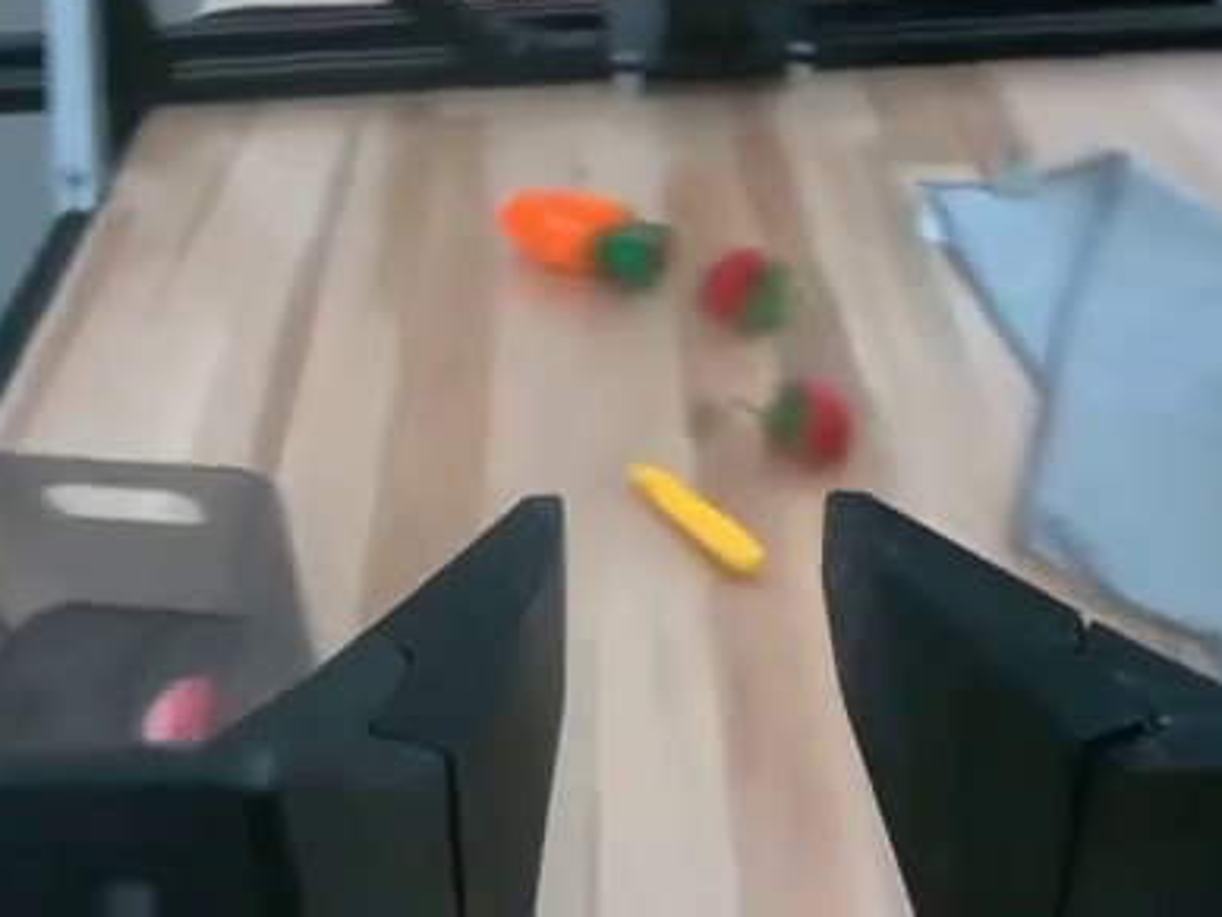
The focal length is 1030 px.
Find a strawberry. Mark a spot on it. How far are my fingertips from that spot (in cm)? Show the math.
Where the fingertips would meet: at (697, 529), depth ~ 10.9 cm
Strawberry: at (807, 417), depth ~ 41.7 cm
Forward = object depth - fingertip depth = 41.7 - 10.9 = 30.8 cm
Right of the fingertips ~ 7.5 cm
Down from the fingertips ~ 0.7 cm
Straight-line distance = sqrt(forward**2 + right**2 + down**2) = sqrt(30.8**2 + 7.5**2 + 0.7**2) = 31.7 cm
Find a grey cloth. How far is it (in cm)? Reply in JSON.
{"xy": [1179, 332], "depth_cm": 46.8}
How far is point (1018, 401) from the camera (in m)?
0.451
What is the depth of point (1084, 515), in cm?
39.9
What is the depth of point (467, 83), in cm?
65.1
